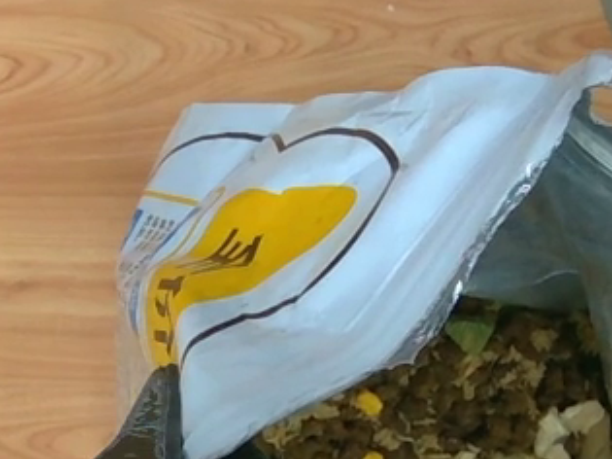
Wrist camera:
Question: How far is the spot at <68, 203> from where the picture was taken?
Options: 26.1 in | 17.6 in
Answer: 17.6 in

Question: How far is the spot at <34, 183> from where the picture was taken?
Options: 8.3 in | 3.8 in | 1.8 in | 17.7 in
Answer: 17.7 in

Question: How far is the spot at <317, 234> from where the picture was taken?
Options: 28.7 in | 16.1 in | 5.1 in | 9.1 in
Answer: 5.1 in

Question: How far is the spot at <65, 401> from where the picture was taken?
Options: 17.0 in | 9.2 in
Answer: 17.0 in

